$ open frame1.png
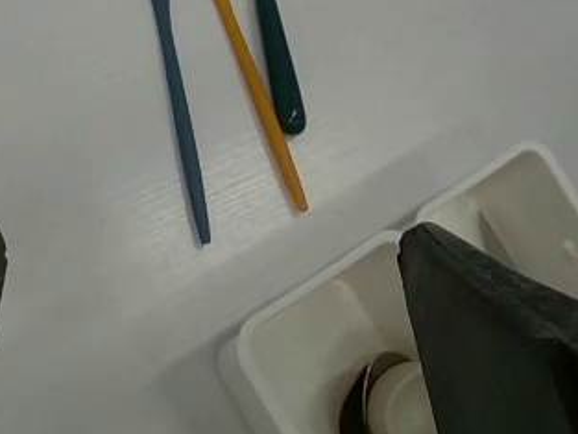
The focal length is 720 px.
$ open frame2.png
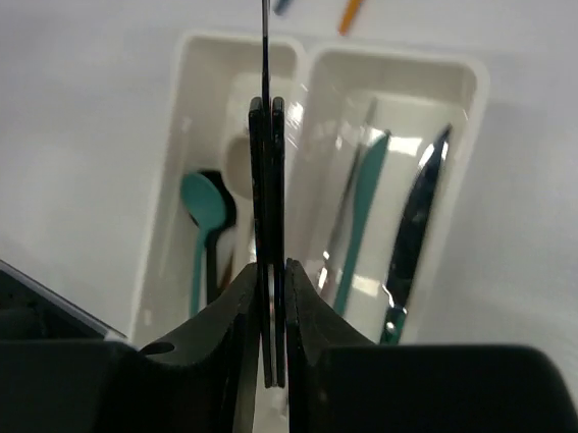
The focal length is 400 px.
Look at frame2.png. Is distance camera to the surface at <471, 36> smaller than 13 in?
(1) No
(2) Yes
(2)
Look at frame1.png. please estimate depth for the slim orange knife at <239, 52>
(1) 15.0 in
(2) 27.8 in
(1)
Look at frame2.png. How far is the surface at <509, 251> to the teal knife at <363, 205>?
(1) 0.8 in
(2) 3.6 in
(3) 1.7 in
(2)
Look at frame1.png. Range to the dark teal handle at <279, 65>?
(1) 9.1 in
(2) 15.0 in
(2)
